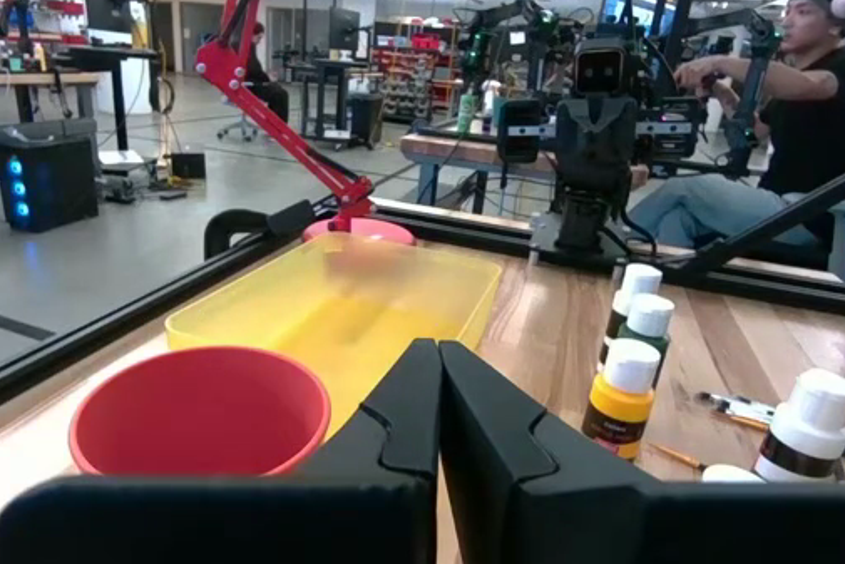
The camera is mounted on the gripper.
Explaining to a person looking back at the camera: is the red cup at pixel <211, 410> on their left or right relative to the bottle at pixel <621, 394>?
right
To approach the bottle at pixel <621, 394> from its side facing toward the gripper, should you come in from the right or left, in the camera's view?
left
From the camera's view, is it false that the red cup at pixel <211, 410> is to the right of the gripper?
yes
